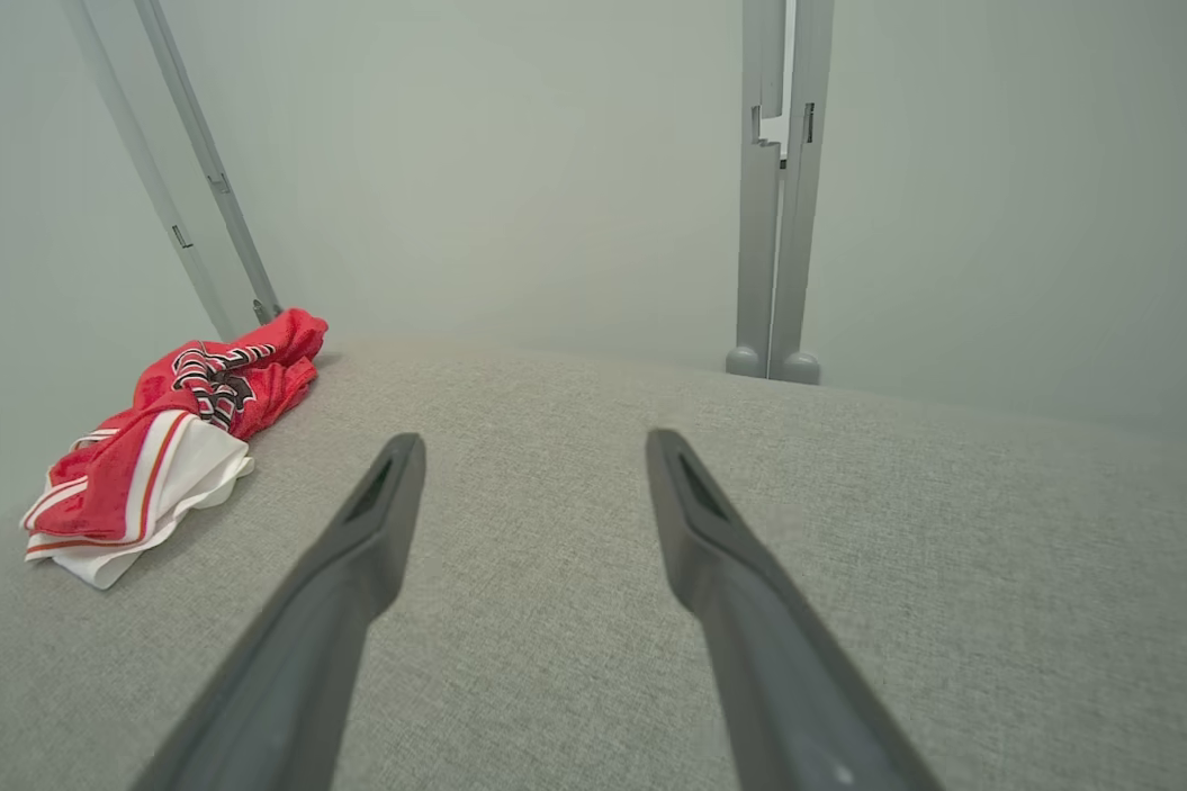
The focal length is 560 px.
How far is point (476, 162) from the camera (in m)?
0.763
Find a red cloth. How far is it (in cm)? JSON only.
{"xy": [106, 513], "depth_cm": 31.0}
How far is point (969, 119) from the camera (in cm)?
46.1
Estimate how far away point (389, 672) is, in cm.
22.8
